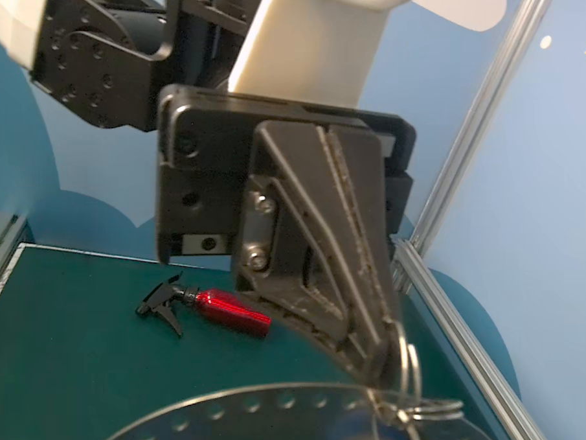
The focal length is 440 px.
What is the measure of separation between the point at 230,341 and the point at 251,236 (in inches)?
21.31

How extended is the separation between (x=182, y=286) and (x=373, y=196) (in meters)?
0.614

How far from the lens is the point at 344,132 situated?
0.150m

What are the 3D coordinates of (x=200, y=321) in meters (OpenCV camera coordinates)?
(-0.138, 0.147, 0.687)

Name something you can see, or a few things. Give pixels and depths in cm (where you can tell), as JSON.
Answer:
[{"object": "red spray bottle", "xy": [212, 307], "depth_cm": 67.8}, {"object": "keyring", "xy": [226, 407]}]

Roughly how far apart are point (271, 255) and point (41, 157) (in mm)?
703

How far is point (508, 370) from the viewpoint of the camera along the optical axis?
675mm

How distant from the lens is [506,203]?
29.03 inches

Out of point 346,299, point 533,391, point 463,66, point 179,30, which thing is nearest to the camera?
point 346,299

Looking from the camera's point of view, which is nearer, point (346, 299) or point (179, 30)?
point (346, 299)

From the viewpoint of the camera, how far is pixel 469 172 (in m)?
0.846

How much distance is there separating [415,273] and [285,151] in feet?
2.582

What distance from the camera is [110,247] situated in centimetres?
82.5

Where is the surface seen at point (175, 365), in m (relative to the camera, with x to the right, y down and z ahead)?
(-0.155, 0.184, 0.602)

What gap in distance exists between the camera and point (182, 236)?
16.6cm

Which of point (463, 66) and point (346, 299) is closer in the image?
point (346, 299)

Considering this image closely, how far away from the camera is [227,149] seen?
14.9 cm

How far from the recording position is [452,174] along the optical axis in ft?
2.829
